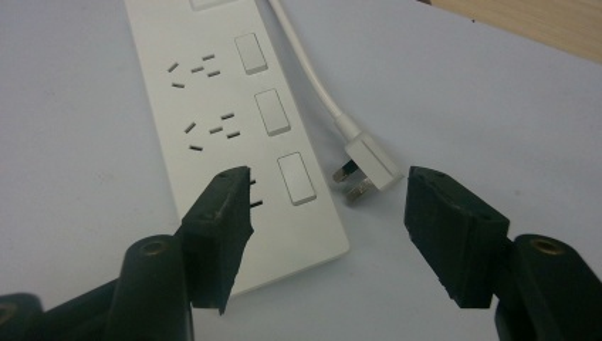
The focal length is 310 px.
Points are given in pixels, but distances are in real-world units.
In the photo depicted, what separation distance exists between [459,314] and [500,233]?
5.65 inches

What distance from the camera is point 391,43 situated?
0.755 feet

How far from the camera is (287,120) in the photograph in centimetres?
18.6

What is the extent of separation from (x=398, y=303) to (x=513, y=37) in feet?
0.699

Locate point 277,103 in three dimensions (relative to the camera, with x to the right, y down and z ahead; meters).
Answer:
(-0.014, -0.041, 0.188)

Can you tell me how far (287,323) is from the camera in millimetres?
179

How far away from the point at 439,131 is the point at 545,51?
109 mm

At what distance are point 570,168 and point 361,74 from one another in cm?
15.4

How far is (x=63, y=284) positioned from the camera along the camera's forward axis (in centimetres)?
18.3

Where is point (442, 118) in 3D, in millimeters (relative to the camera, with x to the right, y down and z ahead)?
(99, -36, 214)

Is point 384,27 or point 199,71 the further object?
point 384,27

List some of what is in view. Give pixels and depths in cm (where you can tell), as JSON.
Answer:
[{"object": "white cable", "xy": [310, 66]}, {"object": "white plug", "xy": [368, 165], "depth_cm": 17.1}]

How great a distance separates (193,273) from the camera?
0.069 meters

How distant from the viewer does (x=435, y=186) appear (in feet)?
0.279

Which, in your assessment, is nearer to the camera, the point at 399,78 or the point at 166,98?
the point at 166,98

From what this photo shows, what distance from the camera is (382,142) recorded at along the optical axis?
0.687 feet

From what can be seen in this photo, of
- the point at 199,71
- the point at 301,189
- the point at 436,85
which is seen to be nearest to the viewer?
the point at 301,189

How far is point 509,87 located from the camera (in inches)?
8.71
